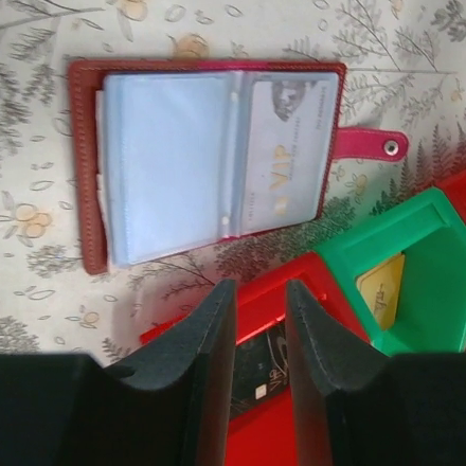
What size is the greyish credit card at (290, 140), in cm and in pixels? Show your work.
Physical size ≈ 9.3 cm
Edge pixels: (284, 226), (296, 74)
Apparent size = sqrt((296 - 284)^2 + (226 - 74)^2) = 152 px
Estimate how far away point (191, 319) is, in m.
0.105
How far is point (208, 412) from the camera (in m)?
0.079
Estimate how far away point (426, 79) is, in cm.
32.9
